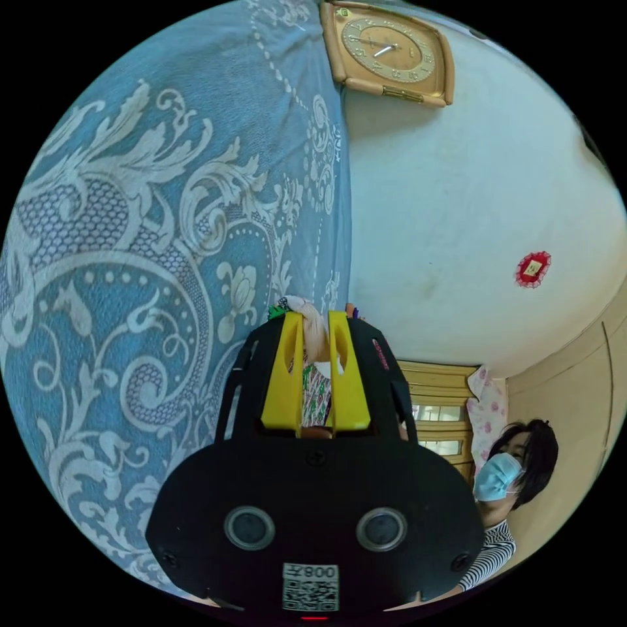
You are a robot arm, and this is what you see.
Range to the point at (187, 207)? 8.1 cm or so.
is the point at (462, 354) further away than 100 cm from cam yes
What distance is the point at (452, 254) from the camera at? Looks like 85.0 cm.
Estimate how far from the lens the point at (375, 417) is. 6.3 cm.
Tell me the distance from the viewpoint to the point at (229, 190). That's 11.1 cm.
